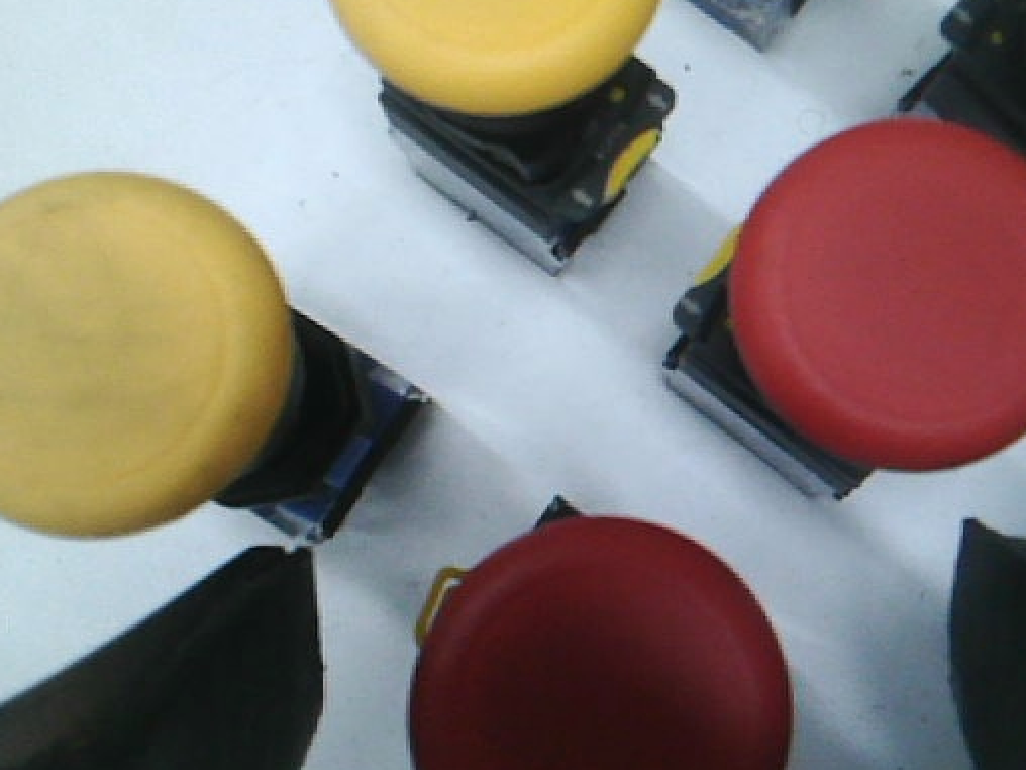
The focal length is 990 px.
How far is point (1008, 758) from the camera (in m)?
0.10
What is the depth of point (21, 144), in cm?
17.9
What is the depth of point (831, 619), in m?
0.17
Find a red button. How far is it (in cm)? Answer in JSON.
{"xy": [598, 710], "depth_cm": 9.7}
